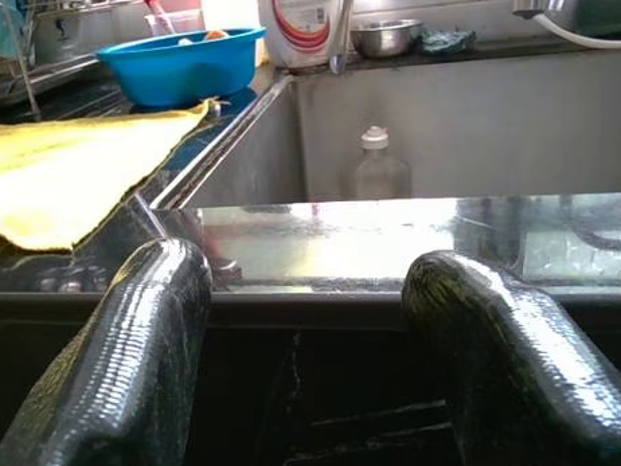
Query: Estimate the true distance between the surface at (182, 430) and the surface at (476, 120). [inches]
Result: Roughly 25 inches in a straight line.
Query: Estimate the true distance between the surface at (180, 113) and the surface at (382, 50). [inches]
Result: Roughly 11 inches in a straight line.
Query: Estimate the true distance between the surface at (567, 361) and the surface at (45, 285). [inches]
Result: Roughly 8 inches in a straight line.
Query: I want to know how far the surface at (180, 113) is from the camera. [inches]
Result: It's 19 inches away.
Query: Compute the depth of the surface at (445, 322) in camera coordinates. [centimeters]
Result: About 9 centimeters.
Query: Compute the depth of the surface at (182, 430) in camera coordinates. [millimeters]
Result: 80 millimeters from the camera.
